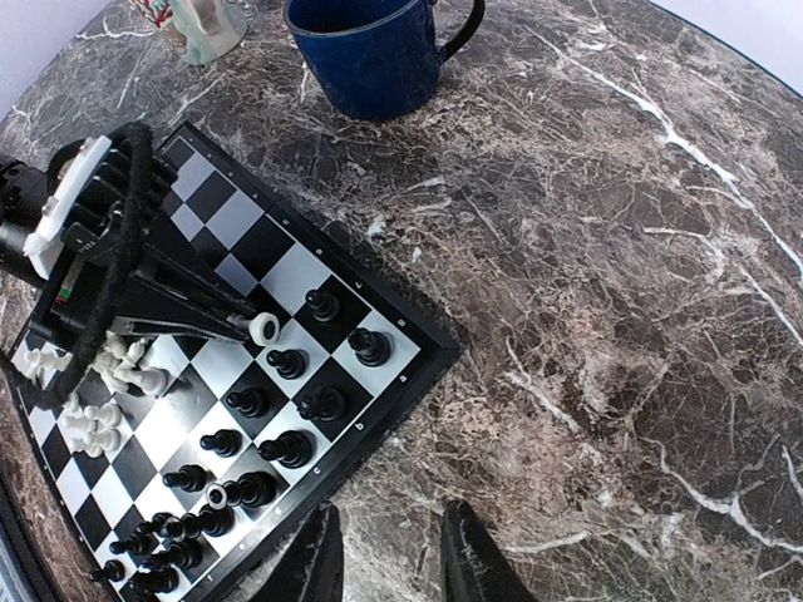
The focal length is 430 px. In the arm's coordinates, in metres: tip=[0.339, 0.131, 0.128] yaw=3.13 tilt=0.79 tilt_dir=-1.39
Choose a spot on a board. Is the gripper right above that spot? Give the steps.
Board: at (244, 228)
Spot straight below the gripper: (435, 479)
Gap right in the picture ≈ -0.112 m
Gap up in the picture ≈ 0.143 m
Picture right, in the arm's axes = (cos(yaw), sin(yaw)) = (cos(3.13), sin(3.13)) = (-1.000, 0.012)
Picture up, in the arm's axes = (-sin(yaw), cos(yaw)) = (-0.012, -1.000)
Move = gap right × picture right + gap up × picture up = -0.112 × (-1.000, 0.012) + 0.143 × (-0.012, -1.000) = (0.110, -0.144) m
Target = tip + move = (0.339, 0.131) + (0.110, -0.144) = (0.449, -0.013) m
Distance to move = √(0.110² + (-0.144)²) = 0.181 m
Lined up (within 0.02 m)? 0.181 ≥ 0.02, so no
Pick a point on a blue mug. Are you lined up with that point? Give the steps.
Blue mug: at (372, 53)
Spot straight below the gripper: (435, 479)
Gap right in the picture ≈ -0.021 m
Gap up in the picture ≈ 0.218 m
Picture right, in the arm's axes = (cos(yaw), sin(yaw)) = (cos(3.13), sin(3.13)) = (-1.000, 0.012)
Picture up, in the arm's axes = (-sin(yaw), cos(yaw)) = (-0.012, -1.000)
Move = gap right × picture right + gap up × picture up = -0.021 × (-1.000, 0.012) + 0.218 × (-0.012, -1.000) = (0.018, -0.218) m
Target = tip + move = (0.339, 0.131) + (0.018, -0.218) = (0.357, -0.087) m
Distance to move = √(0.018² + (-0.218)²) = 0.219 m
Lined up (within 0.02 m)? 0.219 ≥ 0.02, so no
